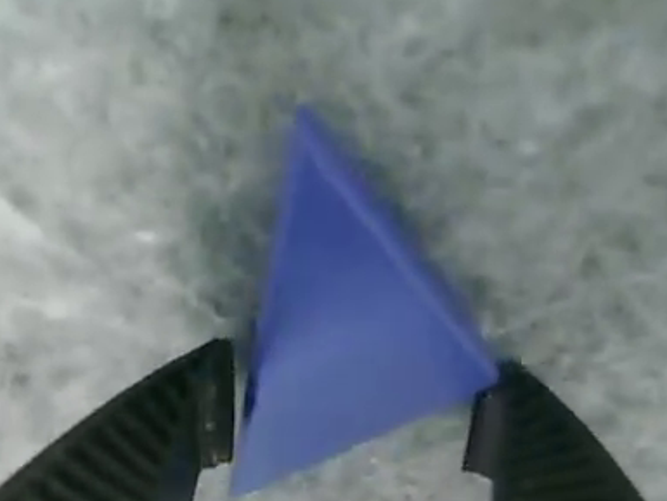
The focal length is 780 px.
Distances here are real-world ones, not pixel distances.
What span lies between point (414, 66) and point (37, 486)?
0.216 feet

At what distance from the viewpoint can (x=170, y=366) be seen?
113 mm

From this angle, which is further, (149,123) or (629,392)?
(629,392)

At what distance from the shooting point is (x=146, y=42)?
91 millimetres

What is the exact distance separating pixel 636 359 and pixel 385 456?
0.140 feet

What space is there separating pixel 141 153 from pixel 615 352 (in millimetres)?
73

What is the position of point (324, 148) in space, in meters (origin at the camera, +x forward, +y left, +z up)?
(0.097, 0.001, 0.013)

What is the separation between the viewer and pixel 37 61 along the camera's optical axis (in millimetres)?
92

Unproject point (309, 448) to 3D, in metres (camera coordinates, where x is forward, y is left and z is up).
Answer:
(0.121, 0.004, -0.030)

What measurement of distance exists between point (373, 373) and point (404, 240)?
21mm

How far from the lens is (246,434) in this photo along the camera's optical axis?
4.73 inches

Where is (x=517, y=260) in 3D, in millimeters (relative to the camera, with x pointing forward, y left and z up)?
(108, -24, -1)

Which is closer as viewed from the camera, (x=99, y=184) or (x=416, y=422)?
(x=99, y=184)

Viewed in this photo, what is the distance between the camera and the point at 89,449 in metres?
0.097

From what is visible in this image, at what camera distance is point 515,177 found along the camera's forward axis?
3.96 inches

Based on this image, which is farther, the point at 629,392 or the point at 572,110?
the point at 629,392

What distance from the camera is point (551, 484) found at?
9.7 cm

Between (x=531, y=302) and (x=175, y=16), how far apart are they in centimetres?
6.2

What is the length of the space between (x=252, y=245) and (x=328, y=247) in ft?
0.040

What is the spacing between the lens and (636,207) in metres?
0.103

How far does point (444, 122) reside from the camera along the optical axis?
96 millimetres
